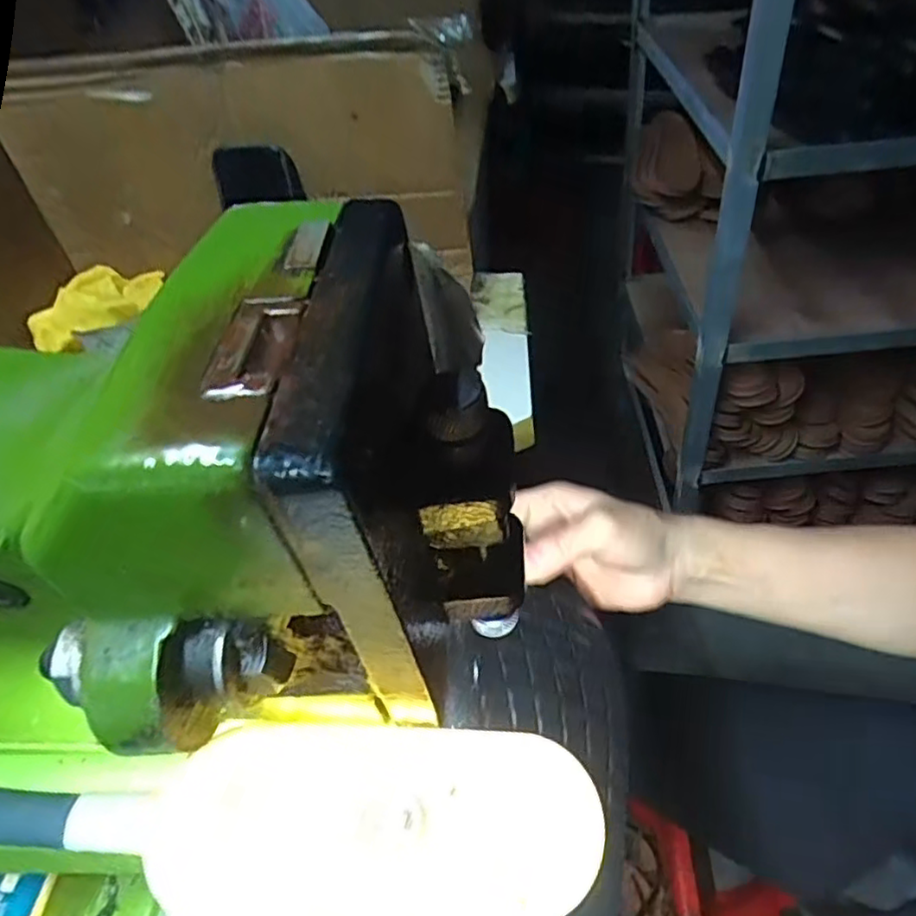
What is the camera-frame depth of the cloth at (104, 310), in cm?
74.1
